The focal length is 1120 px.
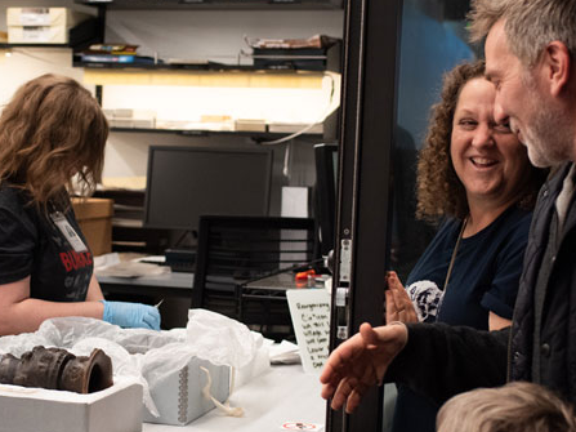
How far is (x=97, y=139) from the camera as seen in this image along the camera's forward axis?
270cm

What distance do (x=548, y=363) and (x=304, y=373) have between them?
1357 mm

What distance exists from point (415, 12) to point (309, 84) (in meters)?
3.03

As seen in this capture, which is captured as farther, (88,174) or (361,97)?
(88,174)

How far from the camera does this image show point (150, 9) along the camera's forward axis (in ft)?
17.2

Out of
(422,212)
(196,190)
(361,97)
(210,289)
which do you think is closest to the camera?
(361,97)

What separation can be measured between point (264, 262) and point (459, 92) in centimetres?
209

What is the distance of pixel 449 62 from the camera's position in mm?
2189

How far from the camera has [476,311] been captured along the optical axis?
1895 millimetres

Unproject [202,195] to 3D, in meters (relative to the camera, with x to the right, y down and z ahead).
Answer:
(-0.38, -0.09, 4.93)

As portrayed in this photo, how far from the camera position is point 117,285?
4320 mm

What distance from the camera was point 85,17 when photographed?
5162 millimetres

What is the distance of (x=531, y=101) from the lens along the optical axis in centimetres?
144

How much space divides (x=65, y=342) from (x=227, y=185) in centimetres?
271

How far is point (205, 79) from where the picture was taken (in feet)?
16.6

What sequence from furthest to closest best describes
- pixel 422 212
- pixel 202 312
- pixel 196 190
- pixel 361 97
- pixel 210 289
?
pixel 196 190, pixel 210 289, pixel 202 312, pixel 422 212, pixel 361 97

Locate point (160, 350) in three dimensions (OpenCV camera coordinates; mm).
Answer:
(-246, 259, 2133)

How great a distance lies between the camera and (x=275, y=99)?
520 centimetres

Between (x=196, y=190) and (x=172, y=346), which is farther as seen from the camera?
(x=196, y=190)

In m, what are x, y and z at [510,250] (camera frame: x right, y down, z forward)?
(0.36, 0.06, 1.87)

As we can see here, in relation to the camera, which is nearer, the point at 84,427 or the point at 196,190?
the point at 84,427

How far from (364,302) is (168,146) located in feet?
11.1

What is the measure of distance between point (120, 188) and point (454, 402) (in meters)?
4.02
